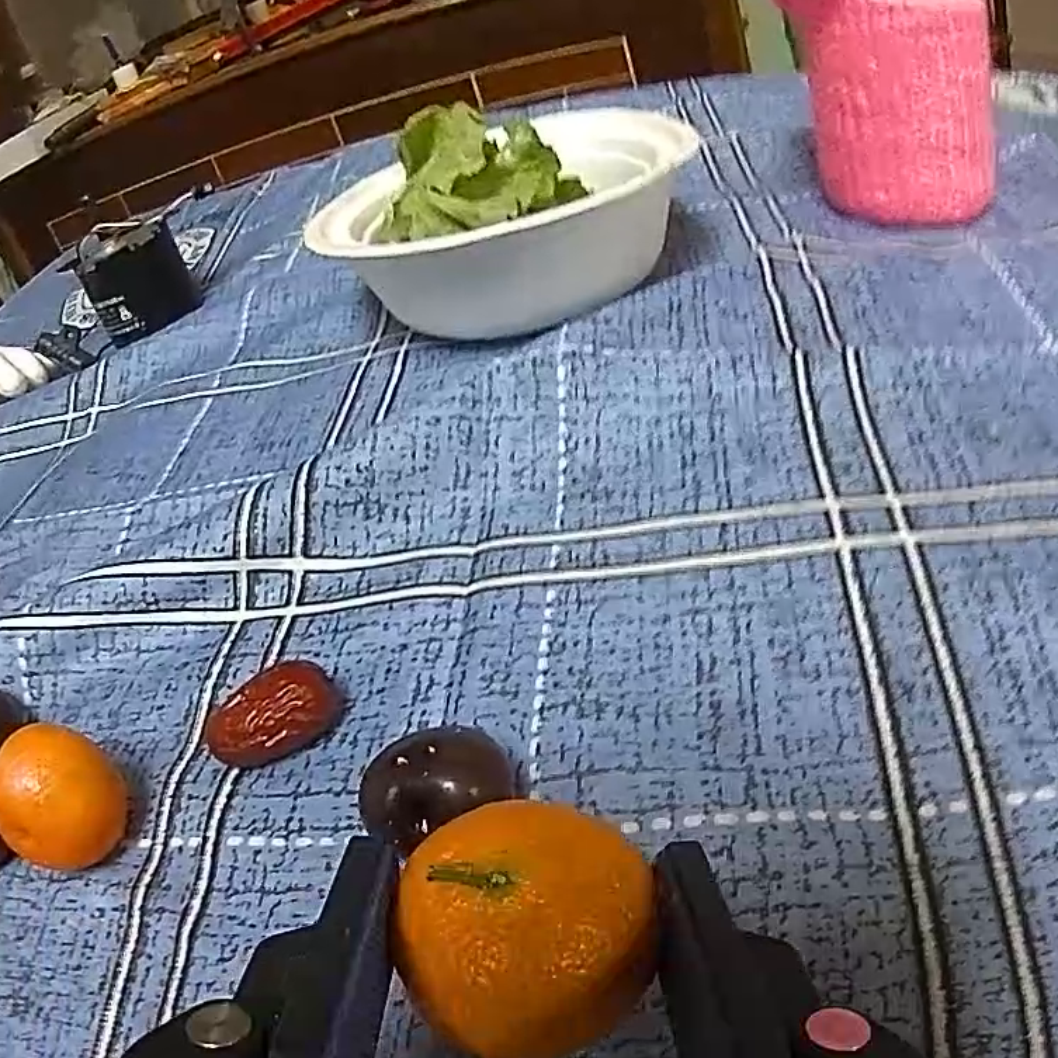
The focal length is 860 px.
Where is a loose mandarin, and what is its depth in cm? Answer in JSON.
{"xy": [54, 797], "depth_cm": 16.3}
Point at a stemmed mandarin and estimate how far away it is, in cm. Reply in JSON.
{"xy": [521, 933], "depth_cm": 9.7}
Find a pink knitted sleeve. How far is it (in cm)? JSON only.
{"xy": [894, 77], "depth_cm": 24.5}
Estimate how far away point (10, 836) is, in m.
0.165
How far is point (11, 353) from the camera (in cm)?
39.2
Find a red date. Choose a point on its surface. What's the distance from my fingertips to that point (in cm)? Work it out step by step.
Where the fingertips would meet: pixel (523, 877), depth ≈ 12.9 cm
Red date: pixel (274, 713), depth ≈ 18.0 cm
Forward = object depth − fingertip depth = 18.0 − 12.9 = 5.1 cm
Right of the fingertips ≈ -5.3 cm
Down from the fingertips ≈ -2.1 cm
Total distance = √(forward² + right² + down²) = √(5.1² + (-5.3)² + (-2.1)²) = 7.6 cm
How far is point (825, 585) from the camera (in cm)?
18.1
